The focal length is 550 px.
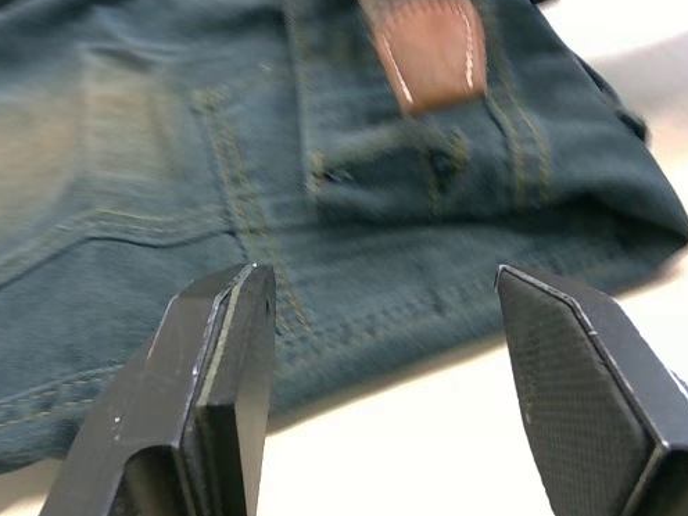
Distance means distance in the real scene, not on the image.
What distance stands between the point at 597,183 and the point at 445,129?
2.09 inches

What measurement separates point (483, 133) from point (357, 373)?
9.4cm

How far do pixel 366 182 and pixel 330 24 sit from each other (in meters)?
0.097

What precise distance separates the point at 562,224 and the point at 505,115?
4.4 centimetres

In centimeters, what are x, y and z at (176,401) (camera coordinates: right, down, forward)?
(-1.9, 1.6, 5.9)

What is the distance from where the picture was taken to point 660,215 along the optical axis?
182mm

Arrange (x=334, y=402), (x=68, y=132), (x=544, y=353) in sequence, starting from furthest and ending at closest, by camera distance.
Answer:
(x=68, y=132) → (x=334, y=402) → (x=544, y=353)

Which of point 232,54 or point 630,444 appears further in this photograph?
point 232,54

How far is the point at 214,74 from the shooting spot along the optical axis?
0.250 m

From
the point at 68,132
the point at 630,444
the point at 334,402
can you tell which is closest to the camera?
the point at 630,444

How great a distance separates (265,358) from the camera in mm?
78

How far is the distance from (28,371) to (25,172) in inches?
4.08

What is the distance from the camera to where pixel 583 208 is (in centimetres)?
19.3

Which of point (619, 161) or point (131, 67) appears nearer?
point (619, 161)

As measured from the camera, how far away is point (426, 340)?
172mm

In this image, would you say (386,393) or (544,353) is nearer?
(544,353)

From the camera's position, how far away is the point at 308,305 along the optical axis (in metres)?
0.180

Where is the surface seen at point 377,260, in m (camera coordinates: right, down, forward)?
(0.012, 0.001, 0.190)

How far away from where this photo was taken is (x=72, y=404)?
0.154 m

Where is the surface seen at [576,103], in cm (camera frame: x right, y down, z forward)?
(8.6, -5.7, 20.4)

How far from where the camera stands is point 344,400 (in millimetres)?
170

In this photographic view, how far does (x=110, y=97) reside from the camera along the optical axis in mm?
249

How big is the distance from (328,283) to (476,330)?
51 millimetres
